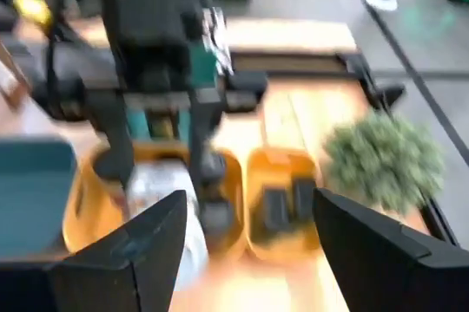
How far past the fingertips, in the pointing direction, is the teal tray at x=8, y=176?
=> 27.2 cm
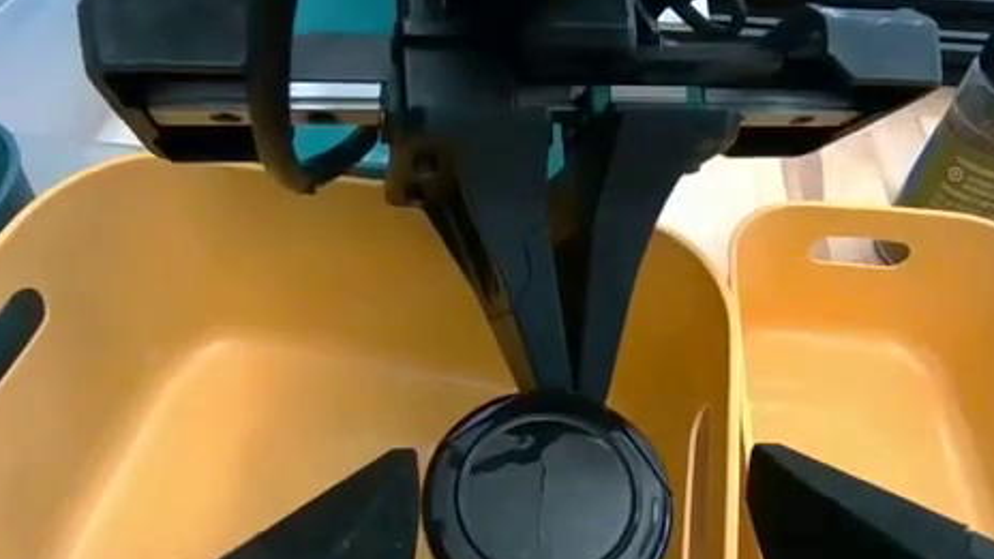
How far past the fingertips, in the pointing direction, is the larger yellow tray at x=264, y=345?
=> 15.6 cm
